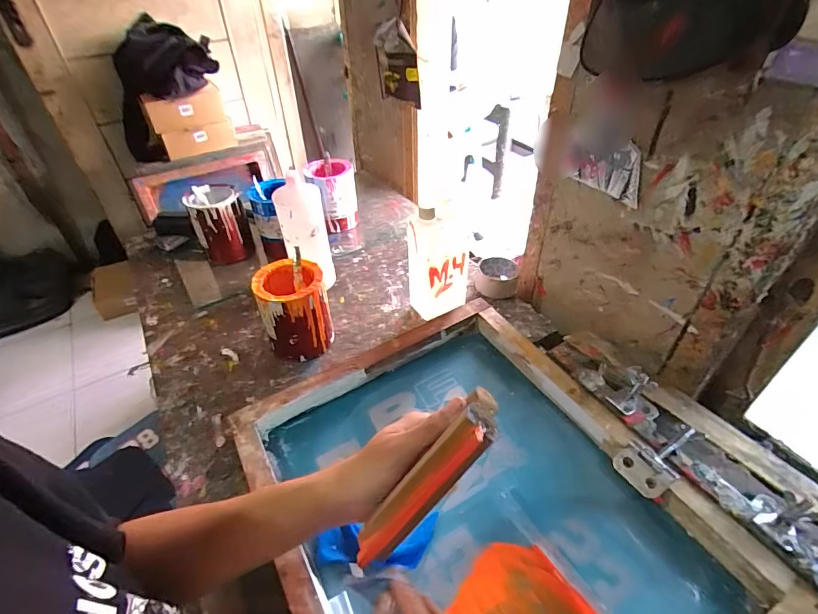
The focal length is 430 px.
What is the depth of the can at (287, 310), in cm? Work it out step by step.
Endpoints: (280, 259), (311, 359)
Actual span ≈ 17.8 cm
Span in pixels = sqrt((311 - 280)^2 + (359 - 259)^2) = 105 px
Depth = focal length * actual span / span in pixels = 430 * 17.8 / 105 = 72.9 cm
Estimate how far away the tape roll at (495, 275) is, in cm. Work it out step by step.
Endpoints: (472, 278), (518, 278)
Actual span ≈ 9.0 cm
Span in pixels = 518 - 472 = 46 px
Depth = focal length * actual span / span in pixels = 430 * 9.0 / 46 = 84.1 cm
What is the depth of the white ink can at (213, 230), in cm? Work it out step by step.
Endpoints: (204, 184), (231, 264)
Actual span ≈ 18.5 cm
Span in pixels = sqrt((231 - 204)^2 + (264 - 184)^2) = 84 px
Depth = focal length * actual span / span in pixels = 430 * 18.5 / 84 = 94.7 cm
